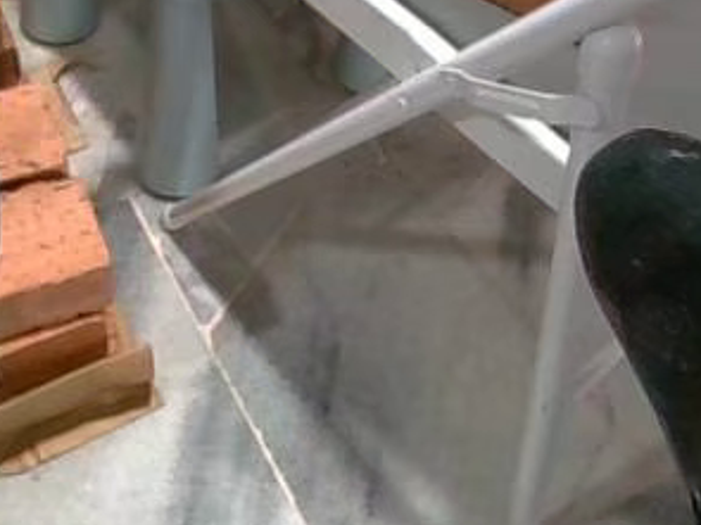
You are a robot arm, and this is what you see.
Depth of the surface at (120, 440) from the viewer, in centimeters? 84.1 centimeters
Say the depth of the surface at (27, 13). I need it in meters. 1.036 meters
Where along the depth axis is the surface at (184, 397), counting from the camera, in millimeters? 868 millimeters
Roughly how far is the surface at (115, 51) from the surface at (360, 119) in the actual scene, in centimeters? 54.8 centimeters
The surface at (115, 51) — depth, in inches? 41.6 inches
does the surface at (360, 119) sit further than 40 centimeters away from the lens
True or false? True
